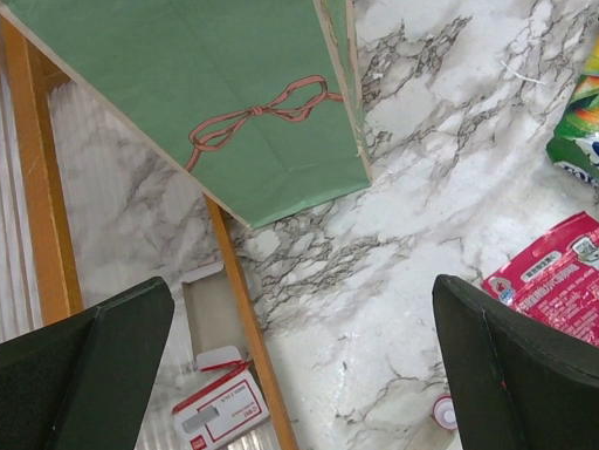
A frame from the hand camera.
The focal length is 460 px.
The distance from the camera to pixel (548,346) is 3.3 inches.
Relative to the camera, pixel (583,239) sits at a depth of 11.8 inches.
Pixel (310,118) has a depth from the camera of 10.9 inches.
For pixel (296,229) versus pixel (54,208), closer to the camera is pixel (54,208).
